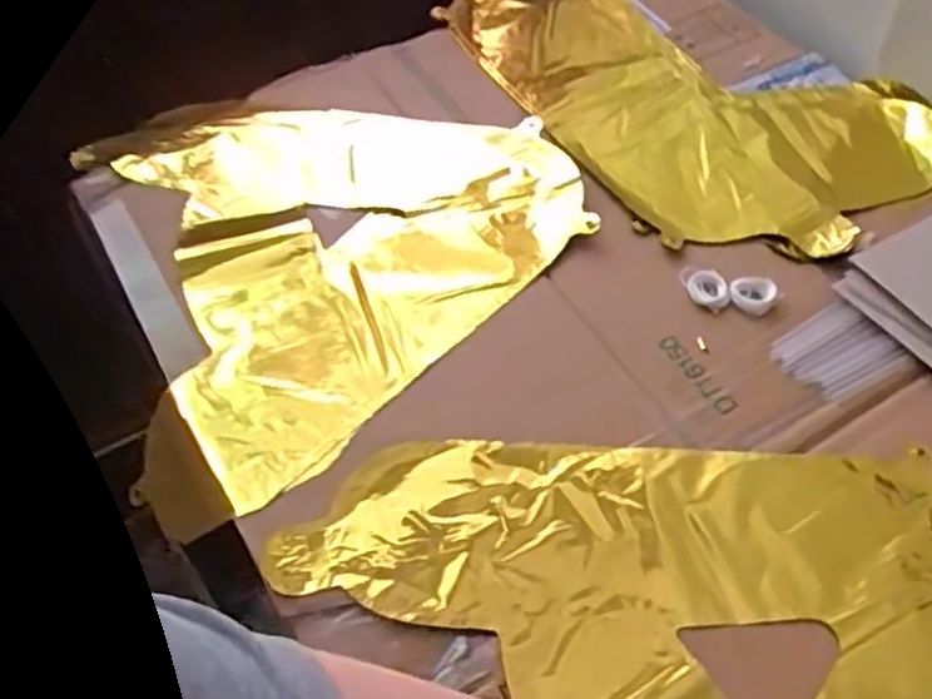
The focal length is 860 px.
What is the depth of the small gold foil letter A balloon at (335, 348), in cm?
62.3
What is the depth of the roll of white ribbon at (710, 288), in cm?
56.3
